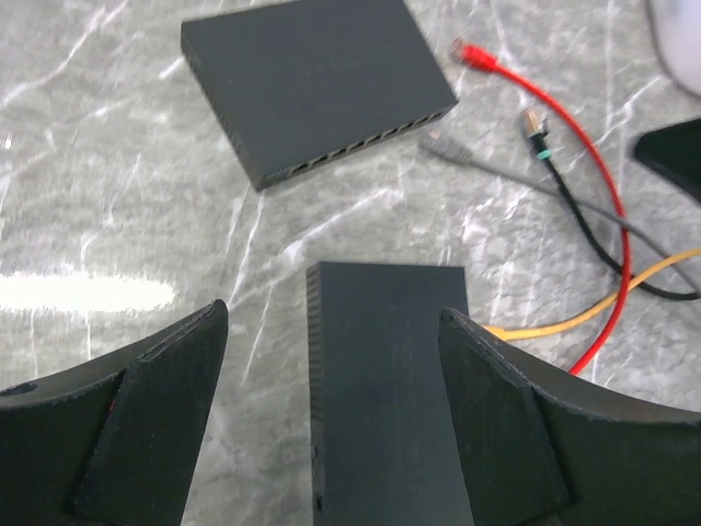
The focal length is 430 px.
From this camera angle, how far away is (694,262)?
412 millimetres

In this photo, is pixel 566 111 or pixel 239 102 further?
pixel 566 111

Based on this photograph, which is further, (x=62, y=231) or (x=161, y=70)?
(x=161, y=70)

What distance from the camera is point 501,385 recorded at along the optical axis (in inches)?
3.52

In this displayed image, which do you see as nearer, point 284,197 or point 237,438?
point 237,438

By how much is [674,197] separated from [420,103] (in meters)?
0.308

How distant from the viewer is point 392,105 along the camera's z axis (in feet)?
0.918

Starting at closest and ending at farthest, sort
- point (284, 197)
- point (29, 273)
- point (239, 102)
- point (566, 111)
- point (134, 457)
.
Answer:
point (134, 457) < point (29, 273) < point (239, 102) < point (284, 197) < point (566, 111)

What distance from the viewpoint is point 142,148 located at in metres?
0.239

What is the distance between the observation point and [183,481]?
0.113 metres

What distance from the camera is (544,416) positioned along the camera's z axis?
0.229ft

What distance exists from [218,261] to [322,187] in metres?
0.082

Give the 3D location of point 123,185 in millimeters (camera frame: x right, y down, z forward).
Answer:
(-123, -44, 232)

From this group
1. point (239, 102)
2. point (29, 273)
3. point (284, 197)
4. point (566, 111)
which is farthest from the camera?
point (566, 111)

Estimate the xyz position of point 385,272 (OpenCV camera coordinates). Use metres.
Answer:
(0.021, 0.004, 0.253)

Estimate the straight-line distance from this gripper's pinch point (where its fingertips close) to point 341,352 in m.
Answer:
0.088

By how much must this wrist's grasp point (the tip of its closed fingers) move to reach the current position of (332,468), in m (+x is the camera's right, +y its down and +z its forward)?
(-0.003, 0.086, 0.069)

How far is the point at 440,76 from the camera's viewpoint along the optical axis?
0.301 metres

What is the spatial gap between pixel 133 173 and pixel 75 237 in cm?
4.5

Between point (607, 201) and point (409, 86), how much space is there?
0.729ft

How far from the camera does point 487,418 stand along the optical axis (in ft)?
0.320

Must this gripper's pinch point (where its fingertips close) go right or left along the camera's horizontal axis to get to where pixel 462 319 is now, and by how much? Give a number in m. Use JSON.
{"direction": "right", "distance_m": 0.040}

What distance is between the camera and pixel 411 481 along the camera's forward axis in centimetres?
23.3

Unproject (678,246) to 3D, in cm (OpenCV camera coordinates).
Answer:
(31.7, -1.9, 40.7)

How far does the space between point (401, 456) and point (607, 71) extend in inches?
16.46

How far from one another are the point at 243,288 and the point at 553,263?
0.798 feet

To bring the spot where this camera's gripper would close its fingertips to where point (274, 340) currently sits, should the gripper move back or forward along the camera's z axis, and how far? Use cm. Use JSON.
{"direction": "forward", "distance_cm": 9.7}
